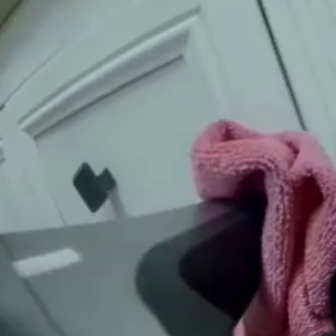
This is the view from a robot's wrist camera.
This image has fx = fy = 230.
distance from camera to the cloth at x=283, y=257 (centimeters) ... 8.5
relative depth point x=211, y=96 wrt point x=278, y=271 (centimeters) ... 3.4
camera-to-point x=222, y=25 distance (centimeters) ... 10.5
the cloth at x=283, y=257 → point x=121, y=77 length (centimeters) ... 13.3
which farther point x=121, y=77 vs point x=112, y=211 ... point x=112, y=211
